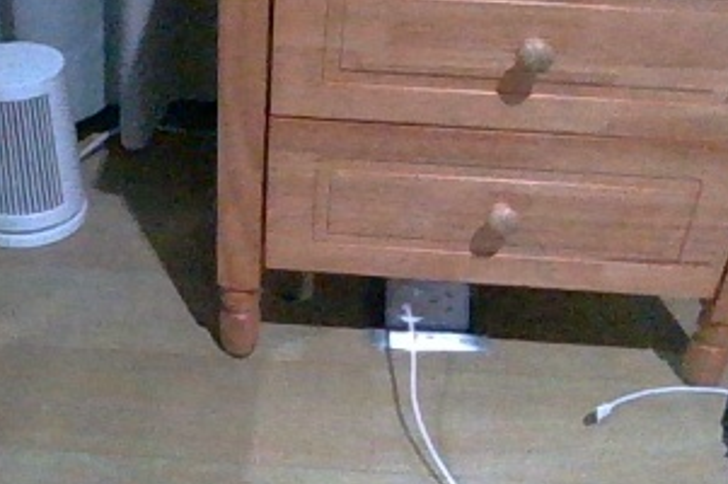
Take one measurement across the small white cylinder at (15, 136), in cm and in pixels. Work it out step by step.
True size ~ 20.7 cm
Edges: (1, 43), (33, 244)
Apparent size = sqrt((33 - 1)**2 + (244 - 43)**2) = 204 px
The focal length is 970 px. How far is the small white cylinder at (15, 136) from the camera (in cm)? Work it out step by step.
Distance from the camera = focal length * true size / apparent size = 970 * 20.7 / 204 = 98.4 cm
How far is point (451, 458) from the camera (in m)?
0.779
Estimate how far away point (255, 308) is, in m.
0.851
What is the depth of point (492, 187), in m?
0.755
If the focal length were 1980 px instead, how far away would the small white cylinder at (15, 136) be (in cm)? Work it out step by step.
Distance from the camera = focal length * true size / apparent size = 1980 * 20.7 / 204 = 200.9 cm
